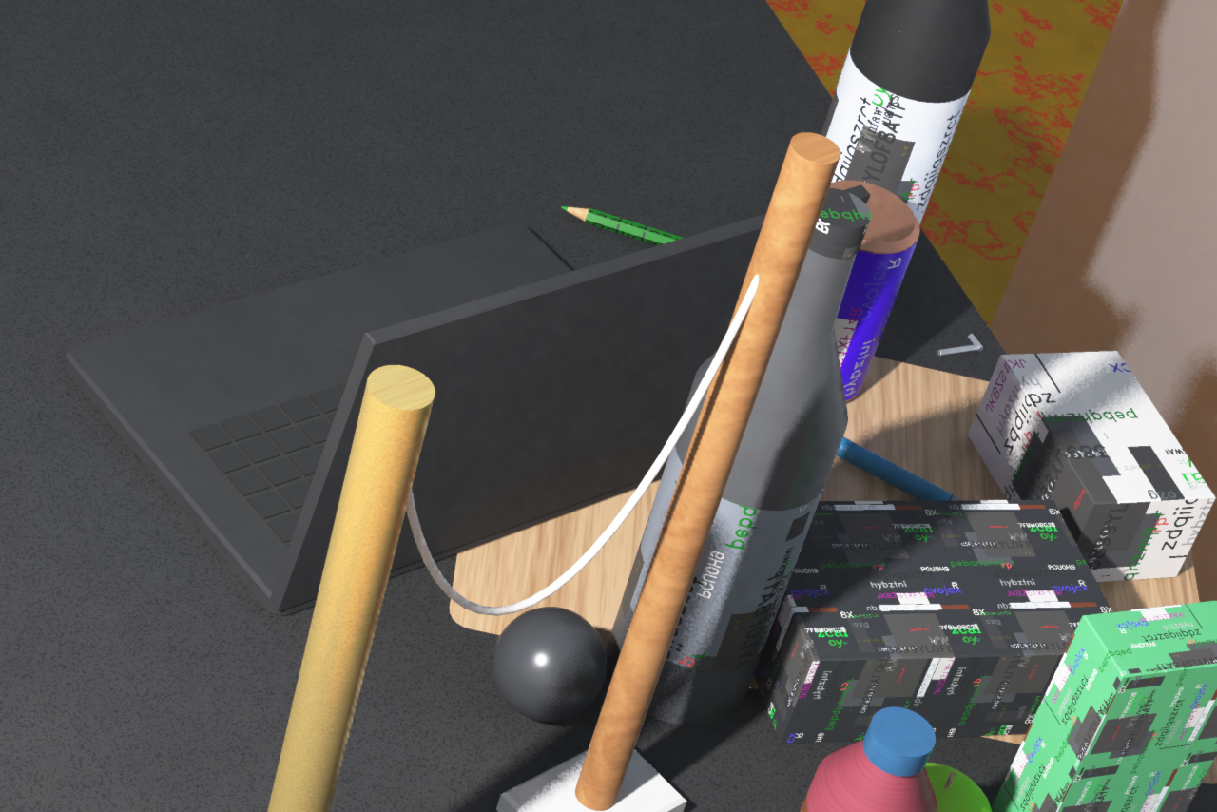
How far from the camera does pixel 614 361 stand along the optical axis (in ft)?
4.63

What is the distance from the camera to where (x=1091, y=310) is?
2203mm

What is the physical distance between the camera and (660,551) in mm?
1230

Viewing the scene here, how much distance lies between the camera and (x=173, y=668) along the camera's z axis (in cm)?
135.7

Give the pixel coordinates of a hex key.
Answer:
(963,348)

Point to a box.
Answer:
(1093, 459)

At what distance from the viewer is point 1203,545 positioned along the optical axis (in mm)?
2089

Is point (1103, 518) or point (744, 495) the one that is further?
point (1103, 518)

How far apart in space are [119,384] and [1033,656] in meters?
0.50

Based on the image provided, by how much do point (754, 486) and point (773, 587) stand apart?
75mm

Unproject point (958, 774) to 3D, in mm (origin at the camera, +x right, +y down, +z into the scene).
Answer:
(170, 178, 1347)

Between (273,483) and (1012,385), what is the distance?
43.4 centimetres

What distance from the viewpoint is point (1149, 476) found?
1551 mm

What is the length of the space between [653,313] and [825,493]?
225 mm

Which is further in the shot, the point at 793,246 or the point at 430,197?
the point at 430,197

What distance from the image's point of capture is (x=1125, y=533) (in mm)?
1548

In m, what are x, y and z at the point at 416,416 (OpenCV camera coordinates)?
(-0.069, 0.004, 0.998)

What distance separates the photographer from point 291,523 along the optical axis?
1435 mm

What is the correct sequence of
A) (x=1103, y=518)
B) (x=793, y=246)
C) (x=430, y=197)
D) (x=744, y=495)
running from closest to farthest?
(x=793, y=246) → (x=744, y=495) → (x=1103, y=518) → (x=430, y=197)
